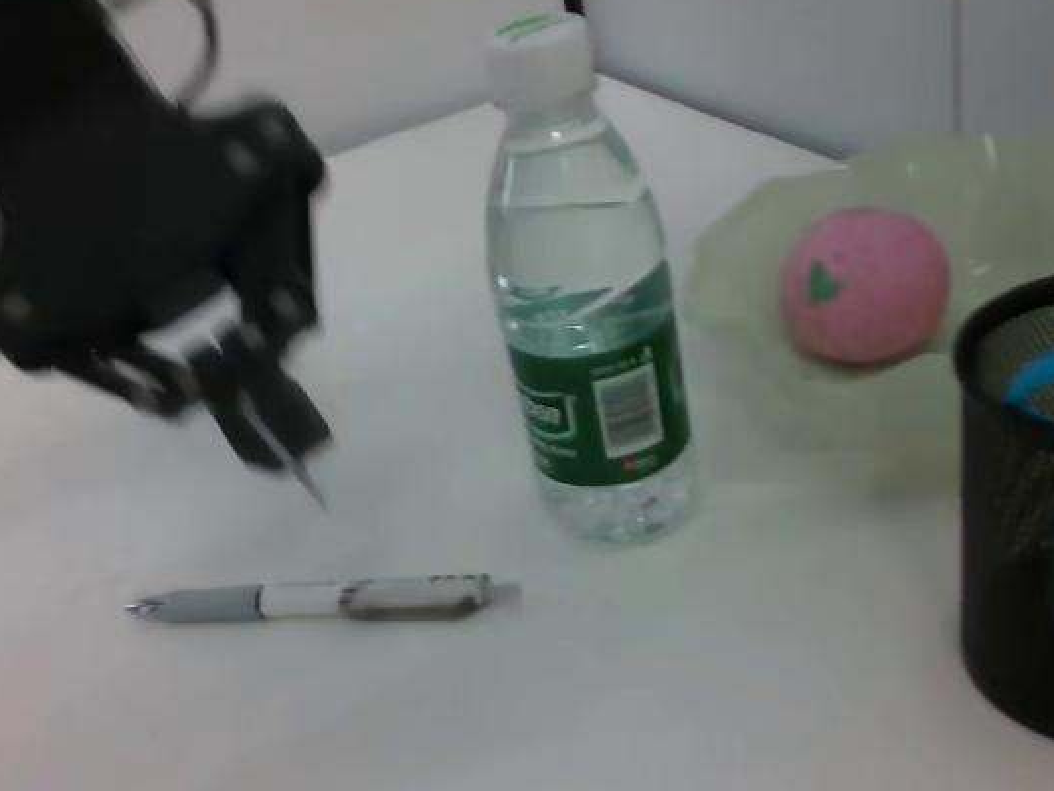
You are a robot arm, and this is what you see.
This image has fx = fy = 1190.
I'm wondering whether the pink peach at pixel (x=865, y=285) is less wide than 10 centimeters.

Yes.

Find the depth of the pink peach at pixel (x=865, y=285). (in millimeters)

473 millimeters.

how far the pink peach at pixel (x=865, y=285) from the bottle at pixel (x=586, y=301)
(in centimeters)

15 centimeters.

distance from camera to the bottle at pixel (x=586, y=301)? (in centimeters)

38 centimeters.

